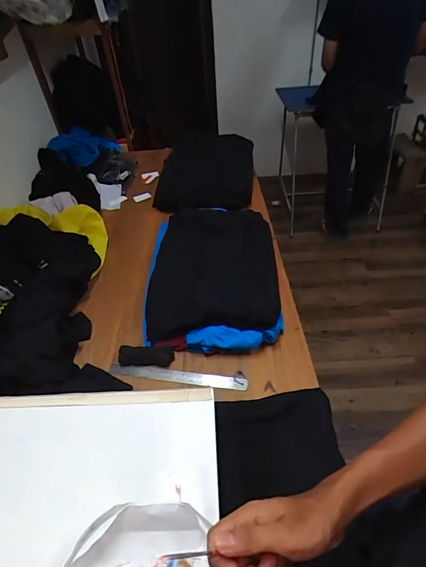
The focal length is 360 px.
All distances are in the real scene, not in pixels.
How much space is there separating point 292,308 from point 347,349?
0.981 metres

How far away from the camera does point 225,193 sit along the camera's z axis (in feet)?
4.687

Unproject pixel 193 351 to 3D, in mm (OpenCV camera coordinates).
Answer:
(-46, 164, 856)

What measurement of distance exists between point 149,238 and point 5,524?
85.0 centimetres

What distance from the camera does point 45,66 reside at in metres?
1.559

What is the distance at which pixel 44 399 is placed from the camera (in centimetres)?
61.1

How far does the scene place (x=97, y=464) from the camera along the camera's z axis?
0.530 metres

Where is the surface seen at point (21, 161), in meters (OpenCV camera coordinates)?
(-0.766, -0.487, 1.419)

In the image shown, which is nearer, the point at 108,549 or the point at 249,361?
the point at 108,549

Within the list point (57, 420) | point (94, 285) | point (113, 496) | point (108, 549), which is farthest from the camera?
point (94, 285)

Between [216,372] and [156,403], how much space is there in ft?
0.848

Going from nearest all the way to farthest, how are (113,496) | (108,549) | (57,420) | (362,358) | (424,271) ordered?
(108,549) → (113,496) → (57,420) → (362,358) → (424,271)

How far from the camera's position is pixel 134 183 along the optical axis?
147.3 centimetres

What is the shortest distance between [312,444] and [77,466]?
40.5cm

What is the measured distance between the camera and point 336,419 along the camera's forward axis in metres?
1.522

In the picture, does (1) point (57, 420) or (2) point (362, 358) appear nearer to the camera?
(1) point (57, 420)

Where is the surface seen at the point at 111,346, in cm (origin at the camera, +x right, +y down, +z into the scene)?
(-25.4, 15.8, 89.2)

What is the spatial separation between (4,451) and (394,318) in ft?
6.307

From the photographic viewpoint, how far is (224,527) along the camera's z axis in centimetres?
33.8

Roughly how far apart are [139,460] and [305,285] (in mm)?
1778

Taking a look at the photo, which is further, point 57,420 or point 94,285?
point 94,285

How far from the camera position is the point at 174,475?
51.6 cm

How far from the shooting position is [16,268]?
101.4 cm
